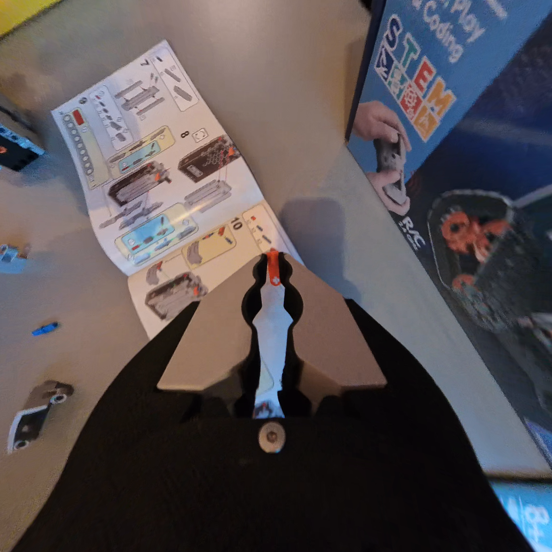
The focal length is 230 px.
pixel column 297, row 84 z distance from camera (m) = 0.20
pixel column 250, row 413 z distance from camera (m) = 0.16
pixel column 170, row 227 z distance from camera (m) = 0.18
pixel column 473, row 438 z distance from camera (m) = 0.15
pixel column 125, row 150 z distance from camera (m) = 0.20
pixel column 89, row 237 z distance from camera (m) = 0.19
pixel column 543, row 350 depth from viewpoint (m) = 0.10
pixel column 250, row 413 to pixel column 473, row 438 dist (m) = 0.15
